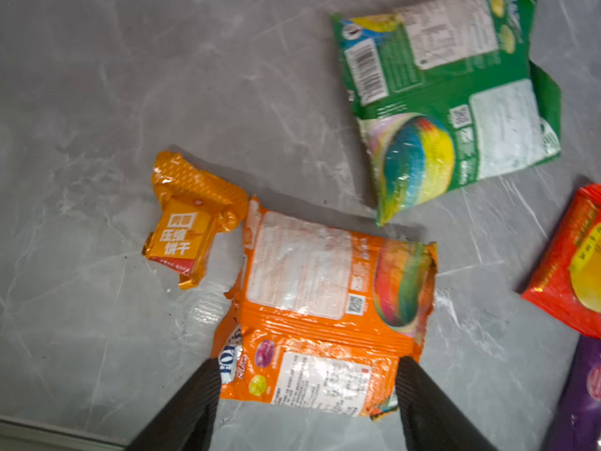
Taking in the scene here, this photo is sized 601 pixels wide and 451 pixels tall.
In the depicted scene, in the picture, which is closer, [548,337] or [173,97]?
[173,97]

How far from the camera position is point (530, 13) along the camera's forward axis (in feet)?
0.634

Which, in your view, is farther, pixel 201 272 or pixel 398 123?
pixel 201 272

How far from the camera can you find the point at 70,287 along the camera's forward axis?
19.4 centimetres

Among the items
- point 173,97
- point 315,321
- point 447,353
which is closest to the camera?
point 315,321

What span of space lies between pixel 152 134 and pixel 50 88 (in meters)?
0.070

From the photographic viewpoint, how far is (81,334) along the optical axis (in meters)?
0.197

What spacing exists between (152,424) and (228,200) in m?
0.125

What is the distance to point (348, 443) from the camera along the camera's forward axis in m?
0.217

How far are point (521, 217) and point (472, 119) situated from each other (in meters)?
0.100

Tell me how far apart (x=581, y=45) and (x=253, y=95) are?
270 millimetres

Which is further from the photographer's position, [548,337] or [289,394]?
[548,337]

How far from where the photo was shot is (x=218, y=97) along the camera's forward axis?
0.624ft

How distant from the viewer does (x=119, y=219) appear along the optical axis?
0.192 m

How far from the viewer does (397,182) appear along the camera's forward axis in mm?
179

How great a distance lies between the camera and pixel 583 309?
0.206 meters

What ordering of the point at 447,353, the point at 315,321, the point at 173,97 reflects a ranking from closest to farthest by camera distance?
the point at 315,321 → the point at 173,97 → the point at 447,353

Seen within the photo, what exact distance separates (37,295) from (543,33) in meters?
0.426

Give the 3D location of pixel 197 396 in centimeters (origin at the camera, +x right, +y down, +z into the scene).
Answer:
(-2.8, 4.4, 7.4)

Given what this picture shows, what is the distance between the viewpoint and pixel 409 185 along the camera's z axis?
0.589 ft

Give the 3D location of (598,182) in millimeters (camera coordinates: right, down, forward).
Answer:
(255, -34, 214)

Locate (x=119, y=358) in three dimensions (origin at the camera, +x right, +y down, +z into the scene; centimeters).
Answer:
(-13.3, 9.2, 20.0)

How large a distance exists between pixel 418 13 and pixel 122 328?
29.0cm
